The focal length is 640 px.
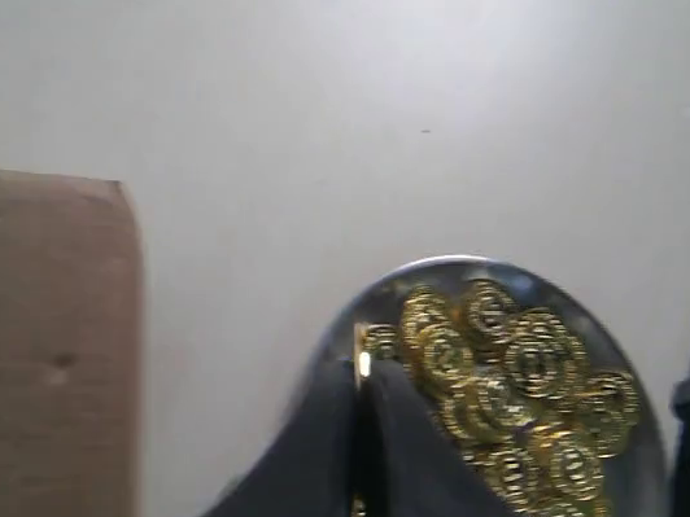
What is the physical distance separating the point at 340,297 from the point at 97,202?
156 mm

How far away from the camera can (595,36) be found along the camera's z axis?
463 millimetres

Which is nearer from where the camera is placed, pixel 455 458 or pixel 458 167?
pixel 455 458

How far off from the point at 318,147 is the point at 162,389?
158mm

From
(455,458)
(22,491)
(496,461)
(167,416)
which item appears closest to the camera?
(455,458)

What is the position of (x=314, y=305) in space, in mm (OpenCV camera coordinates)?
(-16, 25, 340)

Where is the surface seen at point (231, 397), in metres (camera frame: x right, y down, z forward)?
(-0.055, 0.067, 0.314)

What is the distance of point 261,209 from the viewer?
34.7 centimetres

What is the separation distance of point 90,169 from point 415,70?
0.676 ft

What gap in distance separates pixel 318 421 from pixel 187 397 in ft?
0.76

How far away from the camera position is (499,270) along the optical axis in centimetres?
36.1

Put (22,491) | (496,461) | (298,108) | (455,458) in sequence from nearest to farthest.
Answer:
(455,458), (22,491), (496,461), (298,108)

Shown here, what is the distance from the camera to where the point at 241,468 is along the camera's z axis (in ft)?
1.00

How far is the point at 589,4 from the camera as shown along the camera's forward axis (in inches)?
18.59

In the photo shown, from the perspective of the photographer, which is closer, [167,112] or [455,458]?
[455,458]

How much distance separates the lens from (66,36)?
0.35 meters

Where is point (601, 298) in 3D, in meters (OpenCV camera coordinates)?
(0.158, 0.025, 0.393)

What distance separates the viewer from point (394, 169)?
0.38 metres

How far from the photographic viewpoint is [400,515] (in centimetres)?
7.1

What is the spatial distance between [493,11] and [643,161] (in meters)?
0.15

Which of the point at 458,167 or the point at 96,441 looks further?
the point at 458,167

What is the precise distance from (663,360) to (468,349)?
0.439ft

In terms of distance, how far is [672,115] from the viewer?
460mm
